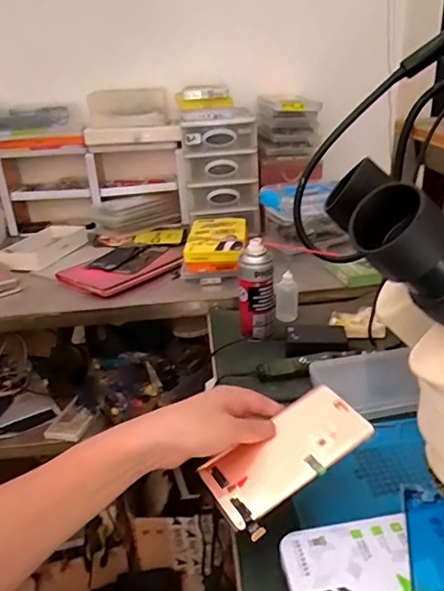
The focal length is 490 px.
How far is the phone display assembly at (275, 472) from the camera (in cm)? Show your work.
Edge pixels: (221, 511), (343, 398)
Physical size ≈ 15.4 cm
Apparent size = √((343 − 221)² + (511 − 398)²) = 166 px
Depth = focal length × physical size ÷ apparent size = 490 × 15.4 ÷ 166 = 45.5 cm
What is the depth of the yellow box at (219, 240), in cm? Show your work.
Edge pixels: (186, 241), (246, 241)
Physical size ≈ 11.4 cm
Apparent size = 246 − 186 = 60 px
Depth = focal length × physical size ÷ apparent size = 490 × 11.4 ÷ 60 = 93.1 cm
